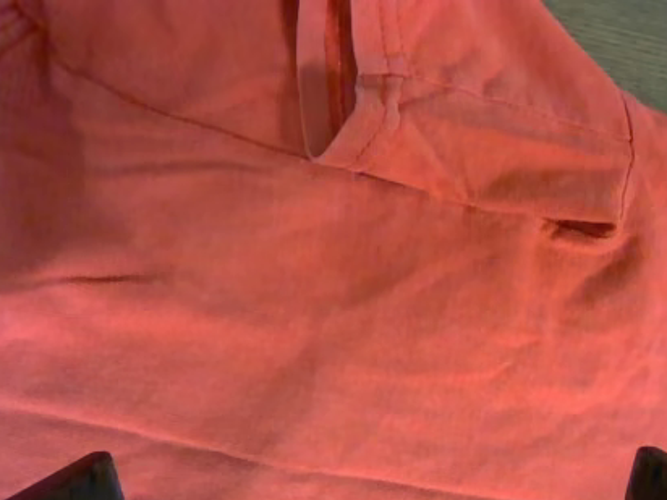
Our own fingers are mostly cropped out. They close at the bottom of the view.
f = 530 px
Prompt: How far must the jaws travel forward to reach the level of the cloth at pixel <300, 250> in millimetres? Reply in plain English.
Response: 87 millimeters in the pointing direction.

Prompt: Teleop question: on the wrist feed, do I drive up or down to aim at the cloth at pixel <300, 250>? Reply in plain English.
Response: In the picture, up.

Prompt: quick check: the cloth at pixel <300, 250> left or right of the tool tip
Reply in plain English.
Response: I'm going with left.

